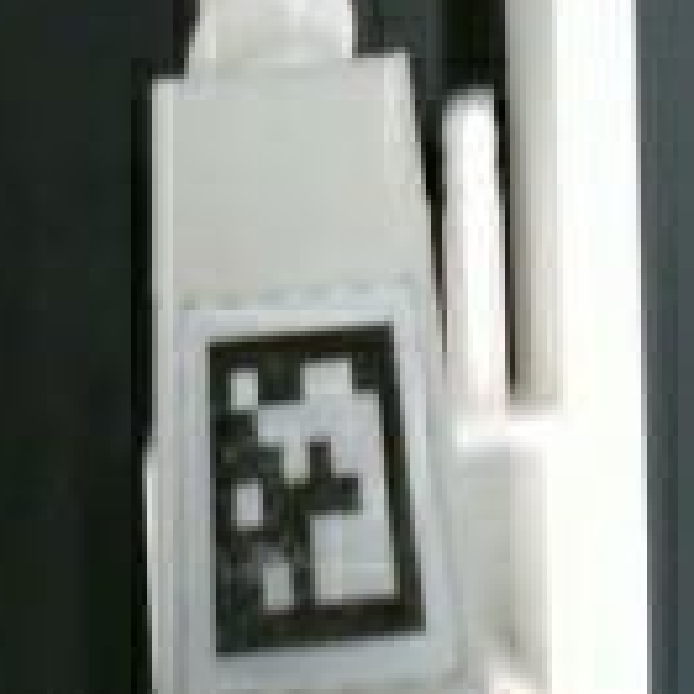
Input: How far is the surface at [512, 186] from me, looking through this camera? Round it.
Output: The surface at [512, 186] is at a depth of 23 centimeters.
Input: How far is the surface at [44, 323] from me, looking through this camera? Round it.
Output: The surface at [44, 323] is at a depth of 21 centimeters.
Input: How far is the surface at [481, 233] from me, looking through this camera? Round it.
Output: The surface at [481, 233] is at a depth of 21 centimeters.
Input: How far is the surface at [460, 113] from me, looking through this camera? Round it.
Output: The surface at [460, 113] is at a depth of 21 centimeters.
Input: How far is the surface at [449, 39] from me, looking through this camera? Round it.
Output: The surface at [449, 39] is at a depth of 23 centimeters.
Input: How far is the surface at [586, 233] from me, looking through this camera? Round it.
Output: The surface at [586, 233] is at a depth of 21 centimeters.
